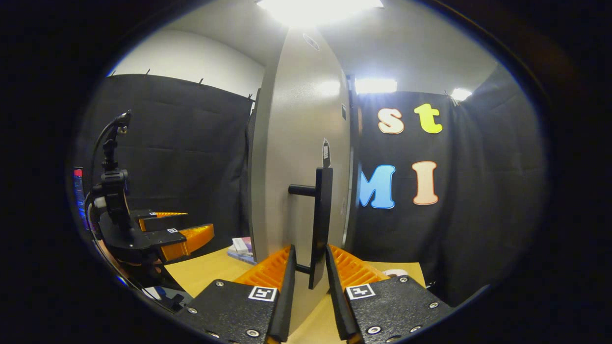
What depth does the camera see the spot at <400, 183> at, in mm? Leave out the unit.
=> 678
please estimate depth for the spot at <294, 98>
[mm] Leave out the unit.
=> 146
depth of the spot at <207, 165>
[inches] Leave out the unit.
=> 31.4
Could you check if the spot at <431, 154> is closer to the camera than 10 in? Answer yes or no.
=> No
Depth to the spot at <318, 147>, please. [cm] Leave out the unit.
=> 19.3
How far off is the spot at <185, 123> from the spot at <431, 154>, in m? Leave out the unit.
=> 1.388
